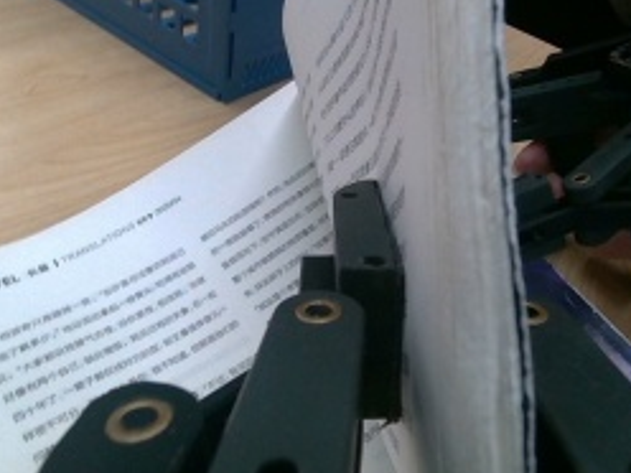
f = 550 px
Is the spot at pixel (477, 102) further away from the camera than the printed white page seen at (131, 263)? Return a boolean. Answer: false
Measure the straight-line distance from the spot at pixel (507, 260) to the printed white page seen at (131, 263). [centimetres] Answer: 17.1 centimetres
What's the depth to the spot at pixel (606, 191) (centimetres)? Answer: 13.9 centimetres
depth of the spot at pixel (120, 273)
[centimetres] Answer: 20.3 centimetres
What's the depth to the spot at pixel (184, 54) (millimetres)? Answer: 292 millimetres
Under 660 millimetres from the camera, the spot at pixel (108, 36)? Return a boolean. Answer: true
